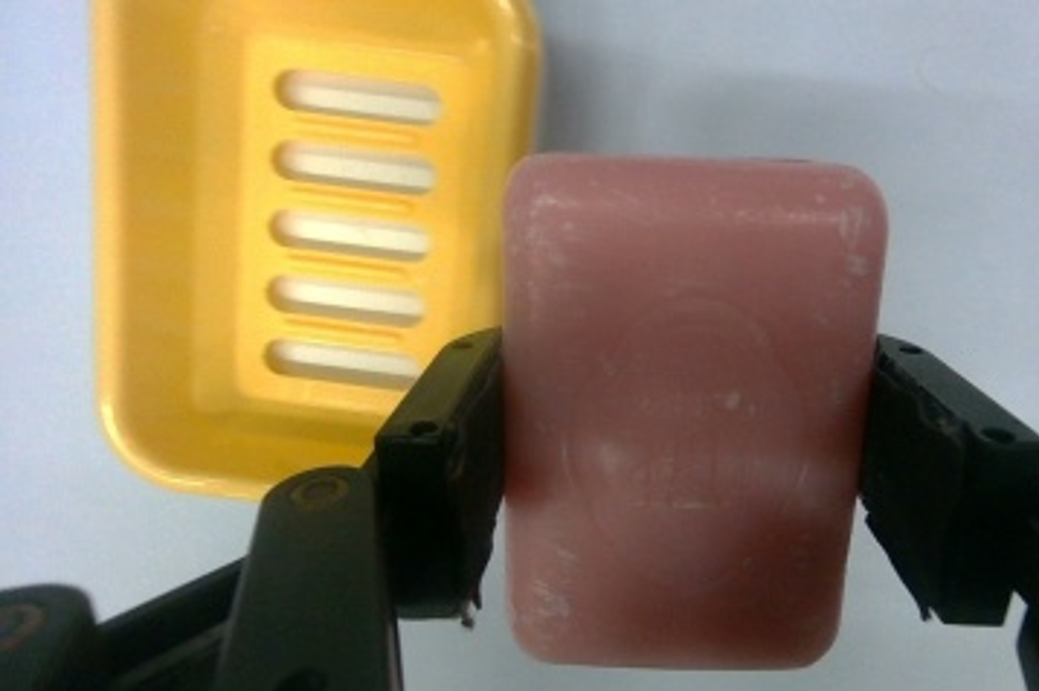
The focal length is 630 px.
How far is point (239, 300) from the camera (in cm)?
16.4
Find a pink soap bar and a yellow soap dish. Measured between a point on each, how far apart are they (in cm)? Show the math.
Pink soap bar: at (695, 268), depth ≈ 7.4 cm
Yellow soap dish: at (314, 123), depth ≈ 15.8 cm
Gap in the image plane ≈ 9.7 cm
Depth gap = 15.8 − 7.4 = 8.4 cm
Distance = √(gap in the image plane² + depth gap²) = √(9.7² + 8.4²) = 12.8 cm
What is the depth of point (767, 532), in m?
0.081
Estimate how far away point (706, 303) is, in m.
0.074
